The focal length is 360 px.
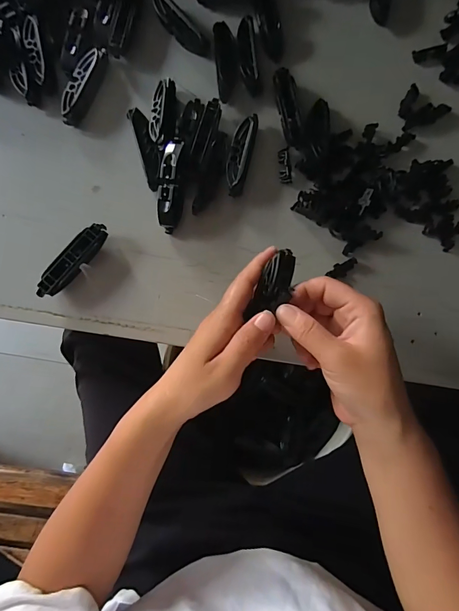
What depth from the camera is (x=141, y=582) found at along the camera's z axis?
36.0cm

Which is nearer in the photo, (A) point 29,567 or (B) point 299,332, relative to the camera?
(B) point 299,332

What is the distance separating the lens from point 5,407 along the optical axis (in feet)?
2.929

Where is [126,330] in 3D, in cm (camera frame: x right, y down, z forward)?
(-9.4, 2.3, 33.2)

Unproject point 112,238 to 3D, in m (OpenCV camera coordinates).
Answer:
(-0.110, -0.063, 0.340)

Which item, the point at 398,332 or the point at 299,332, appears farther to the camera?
the point at 398,332

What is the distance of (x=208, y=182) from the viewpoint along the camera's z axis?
0.336 meters

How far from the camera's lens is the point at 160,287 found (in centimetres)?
33.7

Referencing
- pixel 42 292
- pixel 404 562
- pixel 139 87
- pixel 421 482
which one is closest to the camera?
pixel 421 482

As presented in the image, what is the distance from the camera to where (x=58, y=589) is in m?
0.271

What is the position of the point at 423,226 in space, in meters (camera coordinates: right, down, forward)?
(0.183, -0.075, 0.341)

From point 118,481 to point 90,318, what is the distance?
0.141m

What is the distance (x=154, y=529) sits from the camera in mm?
401

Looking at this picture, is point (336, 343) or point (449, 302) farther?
point (449, 302)

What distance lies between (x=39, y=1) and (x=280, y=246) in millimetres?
330

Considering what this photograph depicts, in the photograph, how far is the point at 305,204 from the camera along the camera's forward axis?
0.342 metres

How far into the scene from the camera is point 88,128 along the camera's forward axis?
0.354 meters

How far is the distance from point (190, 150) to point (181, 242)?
86 mm

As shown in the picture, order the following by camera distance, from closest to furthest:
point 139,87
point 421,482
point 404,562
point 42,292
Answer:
point 421,482, point 404,562, point 42,292, point 139,87

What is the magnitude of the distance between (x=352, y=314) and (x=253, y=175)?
0.171 metres

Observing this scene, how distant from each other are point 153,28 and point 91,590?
506mm

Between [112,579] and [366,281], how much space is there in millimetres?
339

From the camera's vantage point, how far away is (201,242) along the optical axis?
34.1 centimetres
